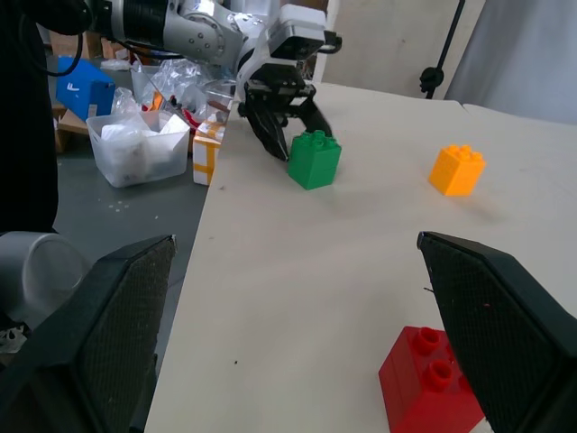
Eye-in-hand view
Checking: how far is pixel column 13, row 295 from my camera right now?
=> Approximately 12.3 inches
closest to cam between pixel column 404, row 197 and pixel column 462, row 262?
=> Pixel column 462, row 262
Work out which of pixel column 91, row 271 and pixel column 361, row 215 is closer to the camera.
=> Pixel column 91, row 271
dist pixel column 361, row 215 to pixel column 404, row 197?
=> Approximately 2.4 inches
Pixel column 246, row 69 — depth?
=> Approximately 13.2 inches
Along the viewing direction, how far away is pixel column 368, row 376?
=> Approximately 7.0 inches
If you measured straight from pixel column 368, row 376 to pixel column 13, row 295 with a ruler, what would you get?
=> Approximately 12.3 inches
